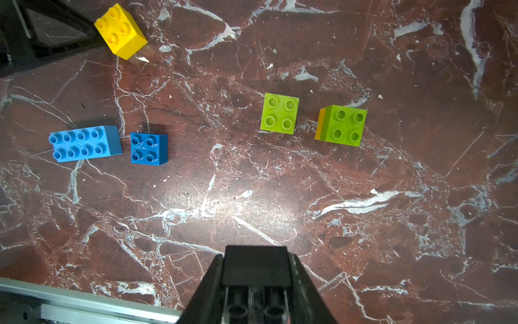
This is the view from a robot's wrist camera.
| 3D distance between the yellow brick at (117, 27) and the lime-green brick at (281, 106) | 18.2 centimeters |
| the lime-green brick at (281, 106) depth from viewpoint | 16.9 centimeters |
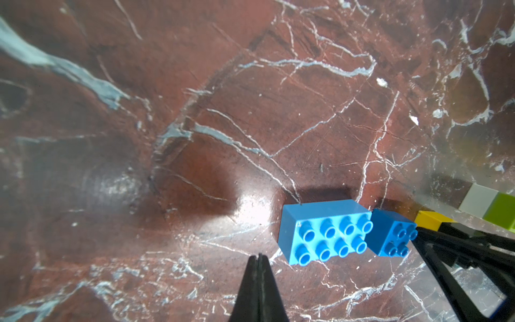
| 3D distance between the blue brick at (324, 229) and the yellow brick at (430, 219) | 14.7 centimeters |
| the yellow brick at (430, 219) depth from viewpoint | 18.1 centimeters |
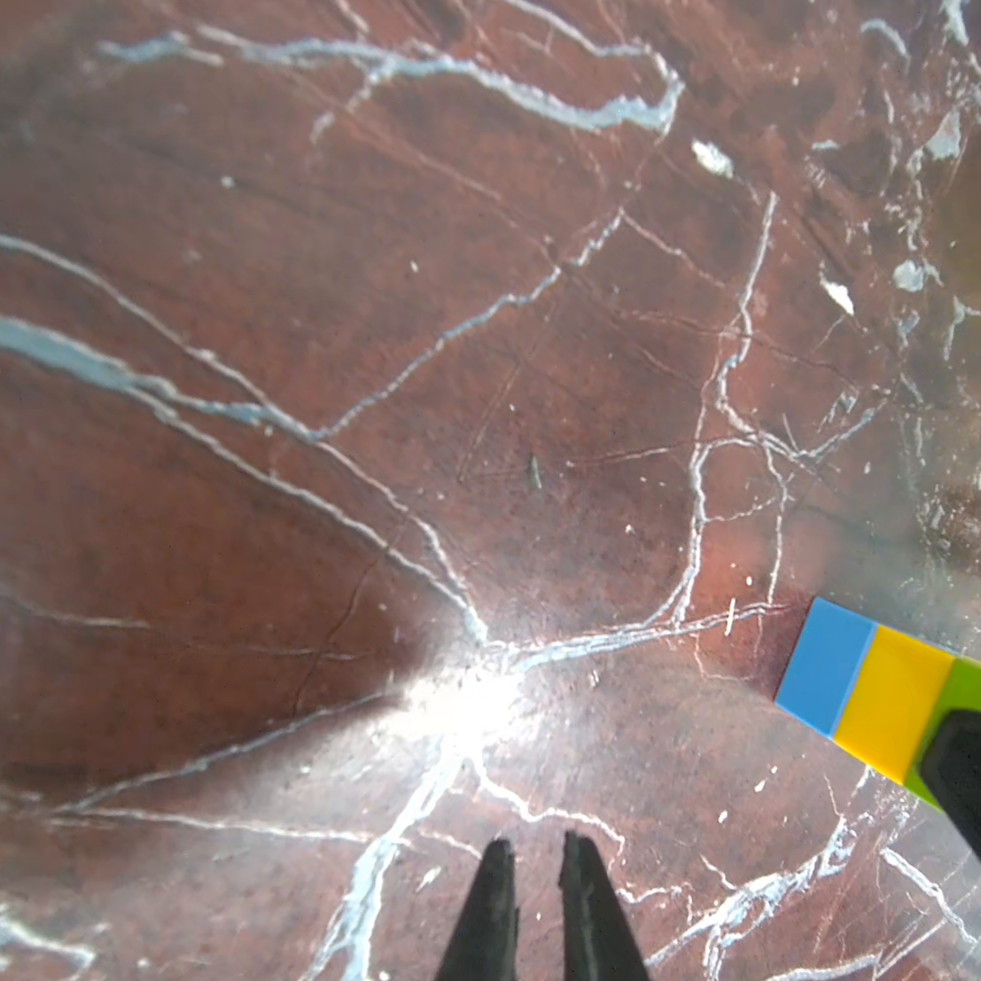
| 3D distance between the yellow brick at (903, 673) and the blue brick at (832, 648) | 1.8 centimeters |
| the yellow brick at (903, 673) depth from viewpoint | 15.0 centimeters |
